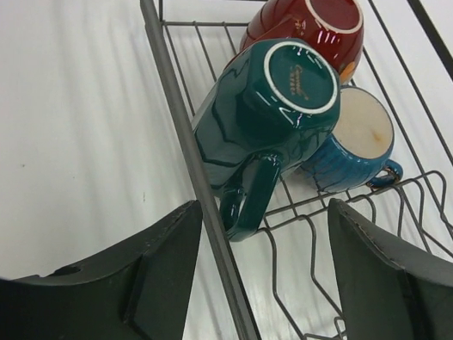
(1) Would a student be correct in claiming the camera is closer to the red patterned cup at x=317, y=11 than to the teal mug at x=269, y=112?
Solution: No
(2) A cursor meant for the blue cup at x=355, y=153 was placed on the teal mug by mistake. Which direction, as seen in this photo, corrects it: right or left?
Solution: Right
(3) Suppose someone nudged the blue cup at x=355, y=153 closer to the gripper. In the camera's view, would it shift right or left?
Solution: Left
